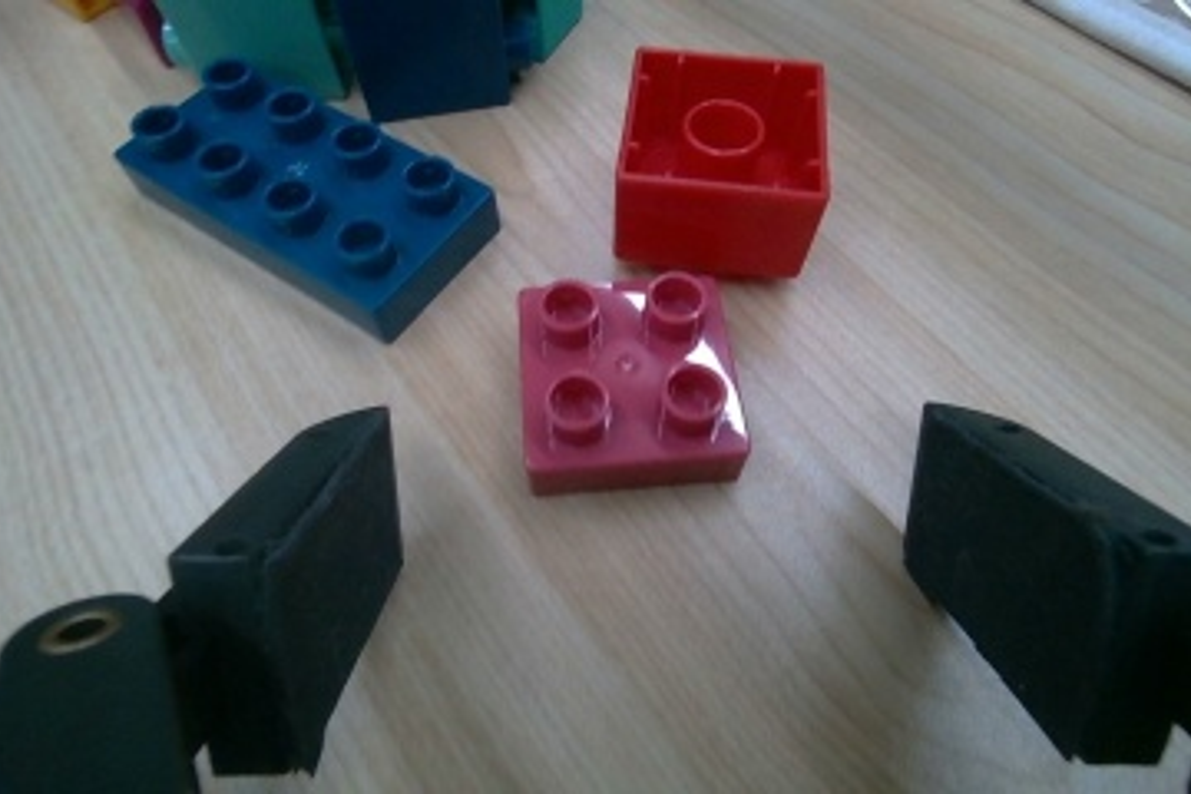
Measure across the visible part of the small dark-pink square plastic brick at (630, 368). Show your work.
Actual size ≈ 3.2 cm
Opposite edges: (624, 283), (639, 484)
Apparent size = √((639 - 624)² + (484 - 283)²) = 202 px
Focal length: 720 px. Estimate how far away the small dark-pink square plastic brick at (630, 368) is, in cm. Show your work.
Distance from the camera = focal length · actual size / apparent size = 720 · 3.2 / 202 = 11.4 cm
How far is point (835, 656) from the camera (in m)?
0.096
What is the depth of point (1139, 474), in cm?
10.9
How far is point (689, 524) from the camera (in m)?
0.105
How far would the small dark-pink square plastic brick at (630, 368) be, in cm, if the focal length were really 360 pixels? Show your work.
Distance from the camera = focal length · actual size / apparent size = 360 · 3.2 / 202 = 5.7 cm
